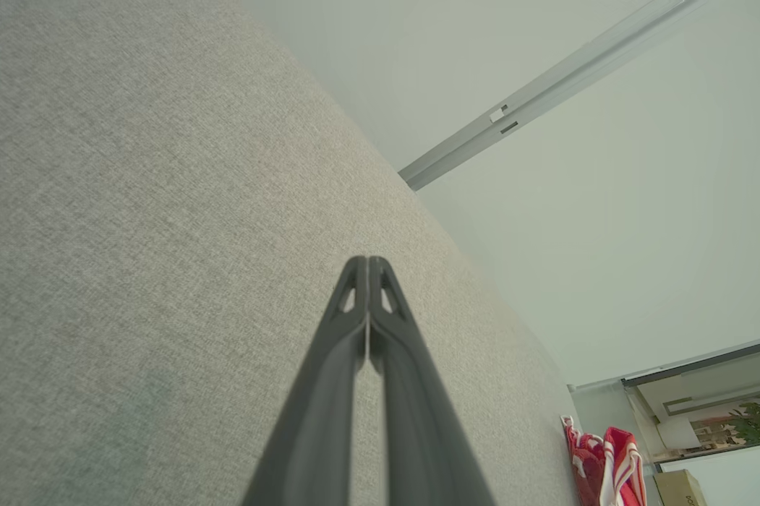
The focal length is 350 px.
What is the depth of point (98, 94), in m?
0.17
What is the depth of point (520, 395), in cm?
41.1
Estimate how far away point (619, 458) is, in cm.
39.8
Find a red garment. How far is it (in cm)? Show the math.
Pixel: (606, 457)
Edges: (573, 475), (640, 461)
Size in the image = sqrt((640 - 573)**2 + (475 - 461)**2) = 68 px
Actual size ~ 8.0 cm
Depth = focal length * actual size / size in the image = 350 * 8.0 / 68 = 41.2 cm
